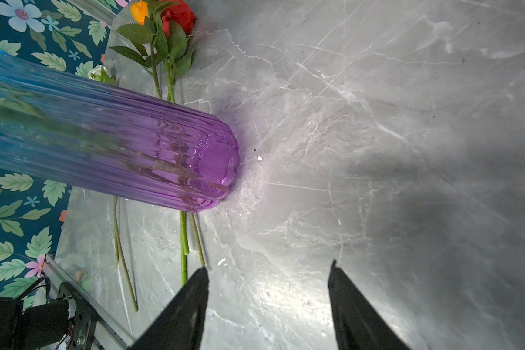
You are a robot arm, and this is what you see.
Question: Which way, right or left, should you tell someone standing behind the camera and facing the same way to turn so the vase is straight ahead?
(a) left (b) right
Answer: a

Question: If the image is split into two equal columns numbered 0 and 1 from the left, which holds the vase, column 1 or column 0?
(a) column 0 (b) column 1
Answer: a

